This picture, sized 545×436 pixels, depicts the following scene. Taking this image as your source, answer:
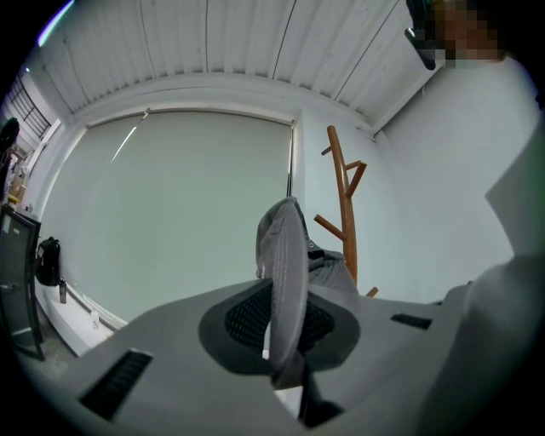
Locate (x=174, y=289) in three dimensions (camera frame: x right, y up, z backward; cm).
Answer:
(-58.3, -42.8, -58.8)

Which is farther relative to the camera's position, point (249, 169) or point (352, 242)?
point (249, 169)

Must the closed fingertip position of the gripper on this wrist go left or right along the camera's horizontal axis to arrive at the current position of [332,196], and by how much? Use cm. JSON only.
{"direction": "right", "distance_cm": 34.7}

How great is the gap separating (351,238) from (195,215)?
31.98 inches

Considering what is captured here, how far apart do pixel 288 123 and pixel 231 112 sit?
0.567 m

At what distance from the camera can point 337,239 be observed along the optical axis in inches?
25.50

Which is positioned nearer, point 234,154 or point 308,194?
point 308,194

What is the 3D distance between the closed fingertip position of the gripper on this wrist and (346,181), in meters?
0.305

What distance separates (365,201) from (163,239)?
1.364 meters

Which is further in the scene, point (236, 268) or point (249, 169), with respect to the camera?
point (249, 169)

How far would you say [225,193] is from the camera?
80.8 centimetres

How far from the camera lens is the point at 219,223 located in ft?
2.468

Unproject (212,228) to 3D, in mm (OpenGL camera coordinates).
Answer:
(-367, -67, -735)

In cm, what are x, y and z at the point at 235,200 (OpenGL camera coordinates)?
(-24.4, 11.2, -81.2)

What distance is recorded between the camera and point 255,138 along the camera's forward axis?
3.237 ft

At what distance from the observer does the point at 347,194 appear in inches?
11.43

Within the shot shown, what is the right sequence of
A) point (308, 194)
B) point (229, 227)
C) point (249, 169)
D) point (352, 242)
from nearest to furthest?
point (352, 242), point (308, 194), point (229, 227), point (249, 169)

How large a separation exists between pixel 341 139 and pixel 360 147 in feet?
0.796

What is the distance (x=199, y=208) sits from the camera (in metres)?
0.749

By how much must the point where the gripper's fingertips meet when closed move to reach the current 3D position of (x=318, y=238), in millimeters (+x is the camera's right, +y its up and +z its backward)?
(218, -53, -509)

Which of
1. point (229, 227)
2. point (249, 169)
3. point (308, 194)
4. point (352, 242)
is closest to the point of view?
point (352, 242)

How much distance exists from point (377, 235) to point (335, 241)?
39.0 cm

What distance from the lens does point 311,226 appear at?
0.627 metres

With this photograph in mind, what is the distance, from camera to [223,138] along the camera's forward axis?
92.2 centimetres

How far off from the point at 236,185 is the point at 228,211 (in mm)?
194

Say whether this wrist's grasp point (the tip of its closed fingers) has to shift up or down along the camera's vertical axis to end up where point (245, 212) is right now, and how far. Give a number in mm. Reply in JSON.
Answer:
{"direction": "up", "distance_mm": 87}

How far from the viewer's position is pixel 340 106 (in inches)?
40.07
